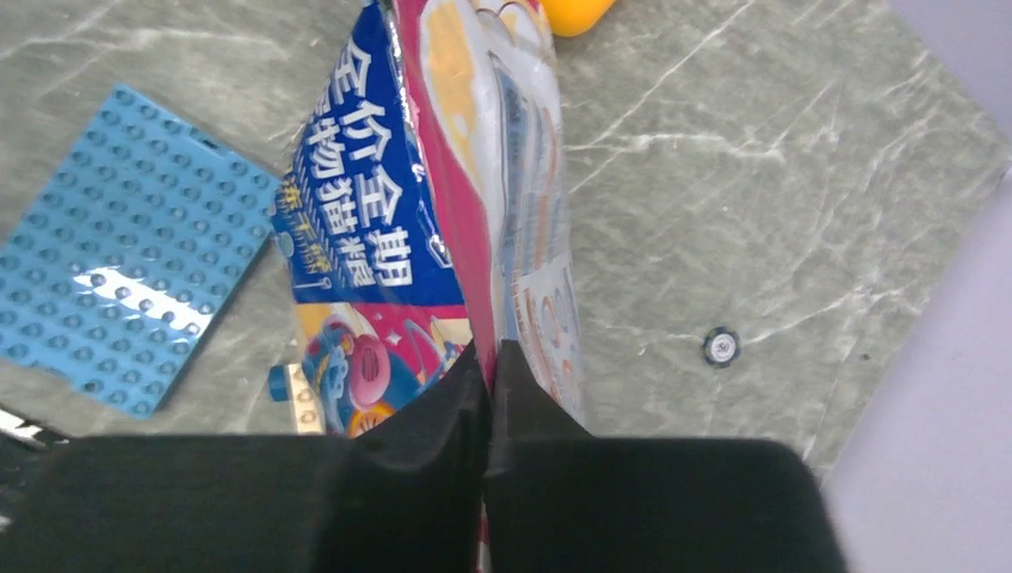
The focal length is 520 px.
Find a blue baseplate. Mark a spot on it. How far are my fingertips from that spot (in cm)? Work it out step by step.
Where the fingertips would meet: pixel (495, 349), depth ≈ 14.9 cm
Blue baseplate: pixel (139, 239), depth ≈ 34.6 cm
Forward = object depth - fingertip depth = 34.6 - 14.9 = 19.7 cm
Right of the fingertips ≈ -24.8 cm
Down from the fingertips ≈ -4.9 cm
Straight-line distance = sqrt(forward^2 + right^2 + down^2) = sqrt(19.7^2 + (-24.8)^2 + (-4.9)^2) = 32.0 cm
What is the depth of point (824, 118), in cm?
50.0
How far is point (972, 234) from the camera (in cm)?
56.1
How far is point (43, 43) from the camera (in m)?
0.340
